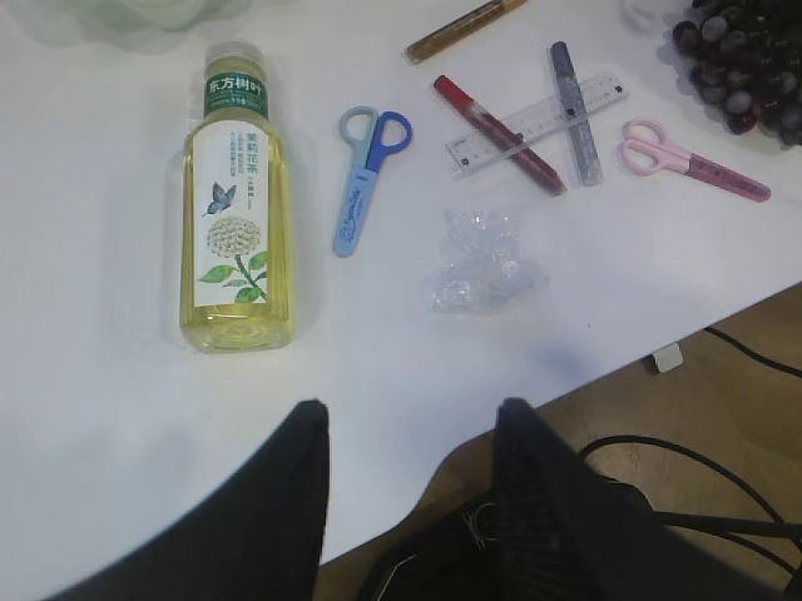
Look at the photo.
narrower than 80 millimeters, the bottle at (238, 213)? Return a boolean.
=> true
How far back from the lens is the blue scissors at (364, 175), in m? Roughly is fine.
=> 0.43 meters
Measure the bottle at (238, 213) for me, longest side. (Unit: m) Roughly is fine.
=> 0.20 meters
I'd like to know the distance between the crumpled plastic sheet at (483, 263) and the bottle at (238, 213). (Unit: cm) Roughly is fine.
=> 17 centimeters
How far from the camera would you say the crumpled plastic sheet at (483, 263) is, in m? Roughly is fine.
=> 0.43 meters
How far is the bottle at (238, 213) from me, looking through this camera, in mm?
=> 348 millimeters
